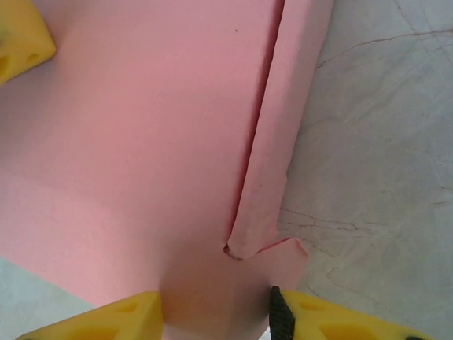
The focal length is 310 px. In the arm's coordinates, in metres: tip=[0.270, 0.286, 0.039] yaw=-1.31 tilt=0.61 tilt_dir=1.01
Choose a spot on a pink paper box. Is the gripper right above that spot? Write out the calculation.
Pink paper box: at (126, 165)
Where the gripper would land: (217, 306)
Offset right in the image ~ -0.025 m
Offset up in the image ~ 0.043 m
Image right, in the arm's axes = (cos(yaw), sin(yaw)) = (cos(-1.31), sin(-1.31)) = (0.258, -0.966)
Image up, in the arm's axes = (-sin(yaw), cos(yaw)) = (0.966, 0.258)
Move = offset right * image right + offset up * image up = -0.025 * (0.258, -0.966) + 0.043 * (0.966, 0.258) = (0.035, 0.035) m
Goal = tip + move = (0.270, 0.286) + (0.035, 0.035) = (0.305, 0.321) m
Length of the move = sqrt(0.035**2 + 0.035**2) = 0.049 m
Lined up (within 0.02 m)? 0.049 >= 0.02, so no
